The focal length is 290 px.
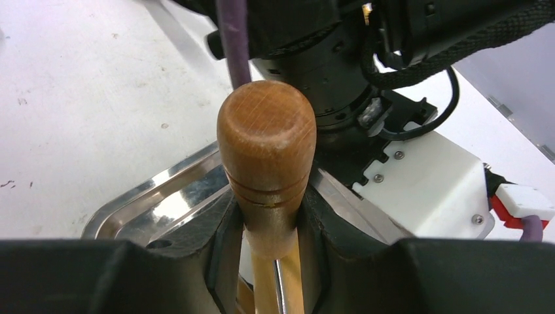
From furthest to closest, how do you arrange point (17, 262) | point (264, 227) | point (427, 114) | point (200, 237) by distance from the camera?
point (427, 114)
point (264, 227)
point (200, 237)
point (17, 262)

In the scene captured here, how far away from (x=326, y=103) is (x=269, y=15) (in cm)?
6.9

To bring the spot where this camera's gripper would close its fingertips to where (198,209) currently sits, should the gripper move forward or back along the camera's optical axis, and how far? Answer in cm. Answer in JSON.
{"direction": "forward", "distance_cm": 10.8}

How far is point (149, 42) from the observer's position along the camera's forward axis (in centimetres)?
33.5

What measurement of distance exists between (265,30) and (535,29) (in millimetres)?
100

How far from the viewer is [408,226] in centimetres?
15.7

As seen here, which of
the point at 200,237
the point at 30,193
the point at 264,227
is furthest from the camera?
the point at 30,193

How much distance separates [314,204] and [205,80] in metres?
0.27

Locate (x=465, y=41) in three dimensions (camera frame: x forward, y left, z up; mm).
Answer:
(110, -75, 45)

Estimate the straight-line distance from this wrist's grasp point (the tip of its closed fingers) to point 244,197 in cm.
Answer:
6.3

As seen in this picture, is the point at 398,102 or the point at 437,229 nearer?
the point at 437,229

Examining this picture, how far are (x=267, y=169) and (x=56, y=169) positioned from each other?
0.25 m

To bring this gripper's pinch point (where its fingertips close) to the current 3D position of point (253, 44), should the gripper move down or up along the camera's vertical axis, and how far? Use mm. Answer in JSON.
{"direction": "up", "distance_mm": 56}

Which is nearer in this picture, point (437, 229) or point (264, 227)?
point (264, 227)

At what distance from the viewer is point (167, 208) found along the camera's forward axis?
0.25 meters

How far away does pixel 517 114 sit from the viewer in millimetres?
469

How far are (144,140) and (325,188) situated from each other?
18.6cm

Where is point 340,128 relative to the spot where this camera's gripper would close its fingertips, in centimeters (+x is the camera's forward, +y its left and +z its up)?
(1.8, -4.1, 3.5)

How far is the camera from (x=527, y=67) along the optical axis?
1.420ft

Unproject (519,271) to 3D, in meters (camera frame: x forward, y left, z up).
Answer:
(0.032, -0.028, -0.013)

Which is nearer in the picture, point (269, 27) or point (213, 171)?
point (269, 27)

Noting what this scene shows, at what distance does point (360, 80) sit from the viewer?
14.0 centimetres

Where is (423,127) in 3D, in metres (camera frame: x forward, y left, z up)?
(0.173, -0.091, 0.018)

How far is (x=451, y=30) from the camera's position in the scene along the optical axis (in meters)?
0.11

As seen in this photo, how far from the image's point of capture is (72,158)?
24.9cm

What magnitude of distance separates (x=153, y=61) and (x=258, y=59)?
243 millimetres

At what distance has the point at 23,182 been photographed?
0.755 feet
